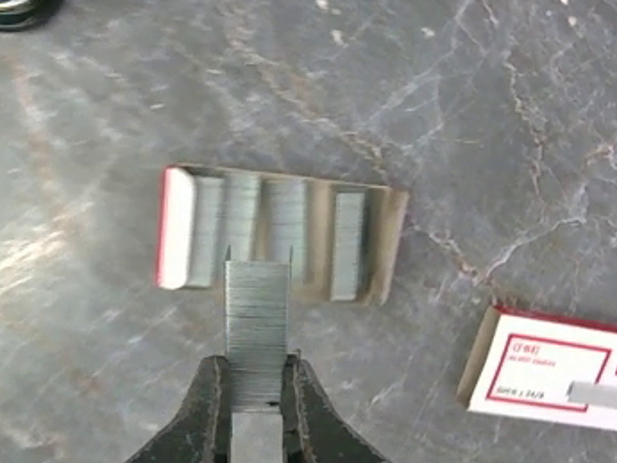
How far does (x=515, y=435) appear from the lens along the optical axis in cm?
27.4

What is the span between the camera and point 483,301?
254 millimetres

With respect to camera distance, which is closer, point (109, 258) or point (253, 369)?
point (253, 369)

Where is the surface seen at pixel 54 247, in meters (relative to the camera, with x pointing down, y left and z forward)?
(0.005, 0.081, 0.220)

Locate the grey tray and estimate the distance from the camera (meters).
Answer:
(388, 244), 0.235 meters

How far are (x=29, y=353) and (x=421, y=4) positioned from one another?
0.169 m

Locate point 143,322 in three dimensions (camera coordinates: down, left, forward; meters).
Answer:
(0.031, 0.056, 0.232)

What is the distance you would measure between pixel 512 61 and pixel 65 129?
0.466 feet

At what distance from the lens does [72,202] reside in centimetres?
21.7

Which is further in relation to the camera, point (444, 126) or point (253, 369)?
point (444, 126)

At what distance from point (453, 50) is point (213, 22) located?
7.5 cm

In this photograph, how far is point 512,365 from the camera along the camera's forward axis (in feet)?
0.824

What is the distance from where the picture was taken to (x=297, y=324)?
0.243m

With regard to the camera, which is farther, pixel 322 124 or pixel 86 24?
pixel 322 124

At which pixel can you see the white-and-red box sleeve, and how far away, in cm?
(562, 369), 25.6 cm

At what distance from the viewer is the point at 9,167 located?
0.211m

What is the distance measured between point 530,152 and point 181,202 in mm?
118

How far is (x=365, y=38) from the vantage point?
0.221 m

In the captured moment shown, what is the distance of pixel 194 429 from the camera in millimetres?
101
